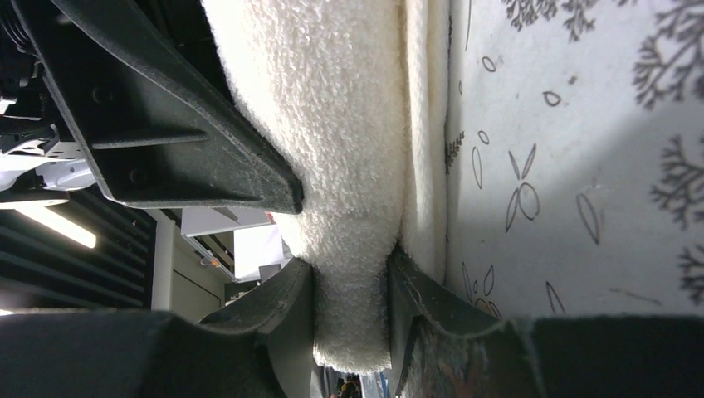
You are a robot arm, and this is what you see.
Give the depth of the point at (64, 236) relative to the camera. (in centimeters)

~255.6 cm

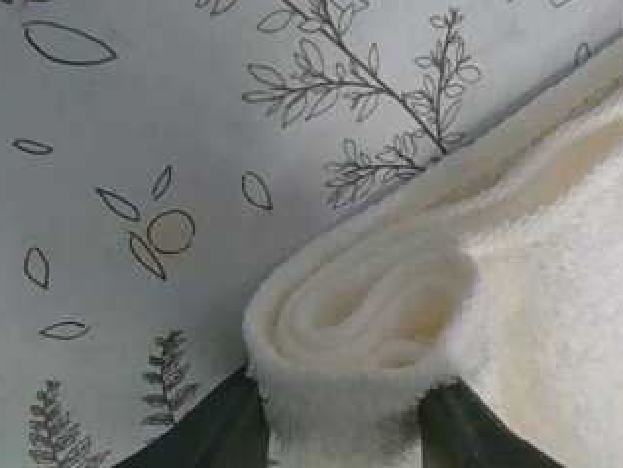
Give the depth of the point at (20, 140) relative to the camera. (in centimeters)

~10.8 cm

